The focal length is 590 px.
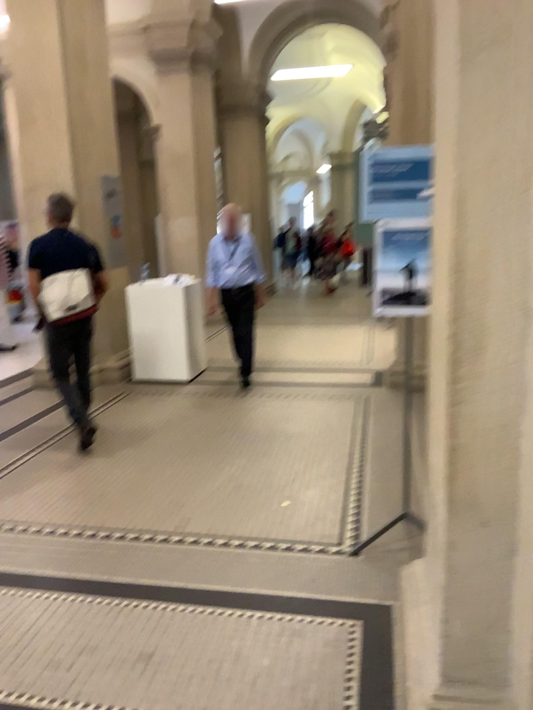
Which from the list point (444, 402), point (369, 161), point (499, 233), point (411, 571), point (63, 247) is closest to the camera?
point (499, 233)

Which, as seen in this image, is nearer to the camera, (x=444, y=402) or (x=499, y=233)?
(x=499, y=233)

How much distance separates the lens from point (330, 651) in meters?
2.12

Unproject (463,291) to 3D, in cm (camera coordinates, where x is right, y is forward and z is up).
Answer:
(46, 140, 15)

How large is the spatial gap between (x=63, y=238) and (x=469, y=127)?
3.38 m

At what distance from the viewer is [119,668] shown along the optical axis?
2070mm

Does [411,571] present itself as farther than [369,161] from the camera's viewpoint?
No

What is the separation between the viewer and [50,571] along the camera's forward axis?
269 cm

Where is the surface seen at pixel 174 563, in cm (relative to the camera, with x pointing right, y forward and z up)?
(-42, 270, -96)

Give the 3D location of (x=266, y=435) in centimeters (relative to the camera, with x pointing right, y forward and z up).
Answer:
(-1, 438, -61)

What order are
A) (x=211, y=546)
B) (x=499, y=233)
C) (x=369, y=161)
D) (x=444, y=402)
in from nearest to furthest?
1. (x=499, y=233)
2. (x=444, y=402)
3. (x=369, y=161)
4. (x=211, y=546)

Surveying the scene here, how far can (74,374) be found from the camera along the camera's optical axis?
425 centimetres

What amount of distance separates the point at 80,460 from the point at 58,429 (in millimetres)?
688

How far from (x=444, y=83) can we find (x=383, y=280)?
4.24 feet

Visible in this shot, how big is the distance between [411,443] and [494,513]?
257 centimetres

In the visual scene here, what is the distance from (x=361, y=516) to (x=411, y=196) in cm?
161

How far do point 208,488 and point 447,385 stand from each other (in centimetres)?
225

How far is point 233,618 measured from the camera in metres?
2.31

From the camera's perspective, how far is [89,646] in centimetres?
219

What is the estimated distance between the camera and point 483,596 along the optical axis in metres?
1.53

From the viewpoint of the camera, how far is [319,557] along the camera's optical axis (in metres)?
2.70

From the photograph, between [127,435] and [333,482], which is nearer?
[333,482]

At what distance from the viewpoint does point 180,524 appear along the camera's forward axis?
10.1 ft
